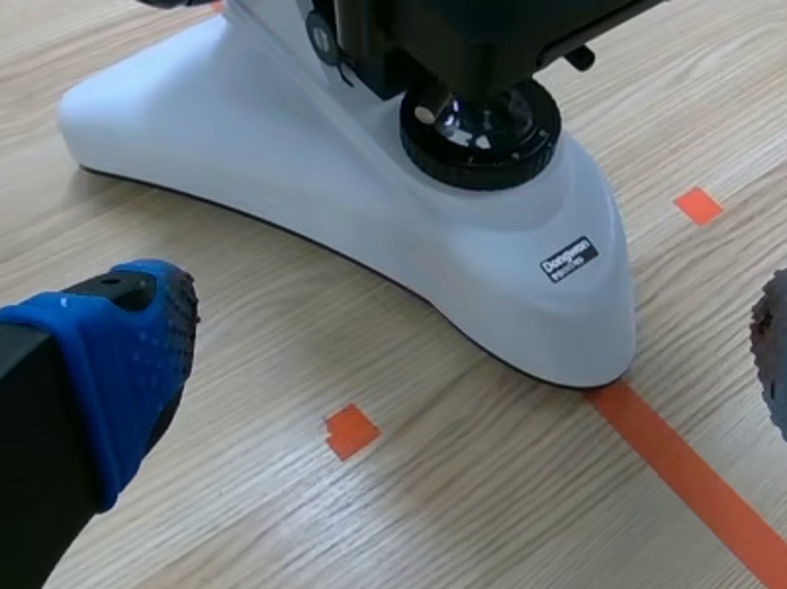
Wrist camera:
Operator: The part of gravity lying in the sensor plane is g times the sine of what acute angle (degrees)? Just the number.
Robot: 35
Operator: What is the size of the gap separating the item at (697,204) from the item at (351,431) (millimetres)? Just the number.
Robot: 198
